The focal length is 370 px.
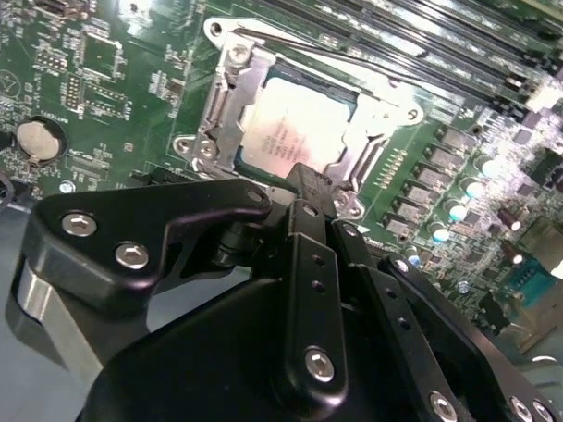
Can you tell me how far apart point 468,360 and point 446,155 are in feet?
0.342

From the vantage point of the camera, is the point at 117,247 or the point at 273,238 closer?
the point at 117,247

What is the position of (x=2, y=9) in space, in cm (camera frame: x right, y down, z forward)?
(-11.9, -8.6, 15.3)

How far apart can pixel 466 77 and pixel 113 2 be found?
0.154 m

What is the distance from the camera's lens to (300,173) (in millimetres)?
154

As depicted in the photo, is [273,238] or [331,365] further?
[273,238]

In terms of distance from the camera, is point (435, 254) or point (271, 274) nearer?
point (271, 274)

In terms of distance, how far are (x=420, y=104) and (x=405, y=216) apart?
0.057 metres

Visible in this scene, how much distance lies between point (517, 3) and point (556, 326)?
0.159m

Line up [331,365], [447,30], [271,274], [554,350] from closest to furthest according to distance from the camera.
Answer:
[331,365] < [271,274] < [447,30] < [554,350]

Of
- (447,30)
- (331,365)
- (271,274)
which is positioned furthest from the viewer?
(447,30)

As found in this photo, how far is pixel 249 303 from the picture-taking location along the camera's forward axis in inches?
3.23

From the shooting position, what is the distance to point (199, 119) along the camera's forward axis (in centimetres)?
17.4

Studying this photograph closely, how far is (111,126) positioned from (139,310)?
5.22 inches

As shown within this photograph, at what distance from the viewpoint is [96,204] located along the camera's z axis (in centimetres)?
8.0

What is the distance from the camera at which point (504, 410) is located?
0.079m

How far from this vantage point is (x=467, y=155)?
17.8 centimetres

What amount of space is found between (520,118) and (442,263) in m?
0.092

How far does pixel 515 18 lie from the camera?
0.146 m

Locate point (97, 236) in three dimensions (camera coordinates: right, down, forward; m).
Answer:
(-0.037, 0.005, 0.073)

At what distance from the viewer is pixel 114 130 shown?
0.585 feet

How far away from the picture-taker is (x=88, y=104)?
0.565 ft

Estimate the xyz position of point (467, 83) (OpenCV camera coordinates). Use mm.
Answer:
(81, -56, 158)
